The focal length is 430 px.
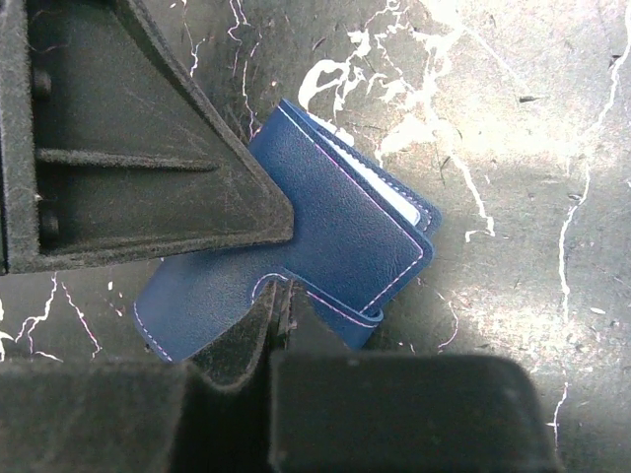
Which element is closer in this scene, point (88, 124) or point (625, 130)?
point (88, 124)

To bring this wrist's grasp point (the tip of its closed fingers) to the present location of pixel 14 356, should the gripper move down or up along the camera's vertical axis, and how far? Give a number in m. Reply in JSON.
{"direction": "down", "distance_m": 0.040}

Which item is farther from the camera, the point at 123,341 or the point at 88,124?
the point at 123,341

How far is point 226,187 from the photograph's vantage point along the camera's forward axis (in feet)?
0.395

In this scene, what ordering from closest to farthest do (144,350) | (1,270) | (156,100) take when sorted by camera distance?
1. (1,270)
2. (156,100)
3. (144,350)

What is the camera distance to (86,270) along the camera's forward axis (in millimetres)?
191

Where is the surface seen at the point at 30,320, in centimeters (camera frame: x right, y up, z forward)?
(-13.7, -4.1, 20.0)

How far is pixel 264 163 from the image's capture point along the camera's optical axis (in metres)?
0.148

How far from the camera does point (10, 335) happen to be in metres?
0.203

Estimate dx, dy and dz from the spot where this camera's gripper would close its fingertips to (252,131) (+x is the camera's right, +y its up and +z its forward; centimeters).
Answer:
(-1.3, 6.0, 1.9)

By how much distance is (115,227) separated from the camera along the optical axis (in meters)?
0.101

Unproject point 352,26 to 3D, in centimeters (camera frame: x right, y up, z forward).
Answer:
(1.3, 7.7, 15.7)

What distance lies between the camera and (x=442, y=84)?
152 mm

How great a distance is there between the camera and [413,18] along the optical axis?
15.2 centimetres

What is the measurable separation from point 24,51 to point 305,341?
2.98 inches

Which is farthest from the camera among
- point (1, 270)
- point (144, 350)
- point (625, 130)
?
point (144, 350)

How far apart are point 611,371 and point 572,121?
8.7 centimetres

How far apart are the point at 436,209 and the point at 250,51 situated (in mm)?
93

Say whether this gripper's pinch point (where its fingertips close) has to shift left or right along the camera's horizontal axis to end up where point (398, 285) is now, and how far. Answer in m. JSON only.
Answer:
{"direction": "right", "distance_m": 0.039}

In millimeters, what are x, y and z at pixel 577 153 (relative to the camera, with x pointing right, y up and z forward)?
(88, 28, 145)

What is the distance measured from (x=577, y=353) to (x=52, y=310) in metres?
0.221

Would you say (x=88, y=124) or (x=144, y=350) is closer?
(x=88, y=124)

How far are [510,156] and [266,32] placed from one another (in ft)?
0.331

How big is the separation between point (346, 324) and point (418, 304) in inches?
1.24

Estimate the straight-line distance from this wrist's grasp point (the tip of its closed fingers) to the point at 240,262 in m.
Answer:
0.019

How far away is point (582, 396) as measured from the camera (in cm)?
15.2

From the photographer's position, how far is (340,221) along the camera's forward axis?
0.143 meters
